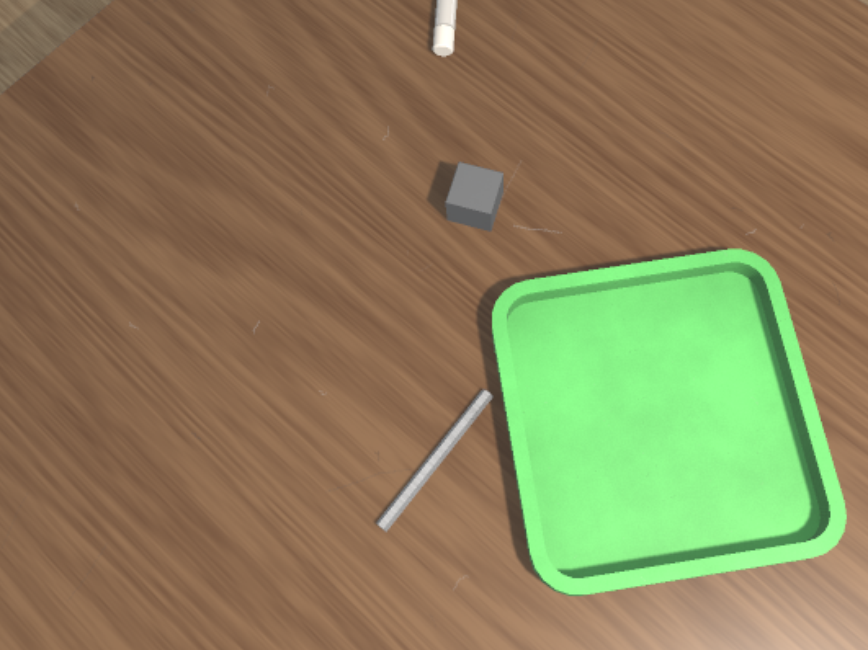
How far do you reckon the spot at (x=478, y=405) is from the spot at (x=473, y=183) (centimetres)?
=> 11.3
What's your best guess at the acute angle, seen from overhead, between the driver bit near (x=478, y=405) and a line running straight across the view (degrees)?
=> 51
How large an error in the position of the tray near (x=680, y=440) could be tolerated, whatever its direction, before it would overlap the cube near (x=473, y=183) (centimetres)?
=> 3.7
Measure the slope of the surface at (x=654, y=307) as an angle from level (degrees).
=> 0
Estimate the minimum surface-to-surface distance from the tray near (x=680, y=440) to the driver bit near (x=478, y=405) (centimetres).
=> 0.5
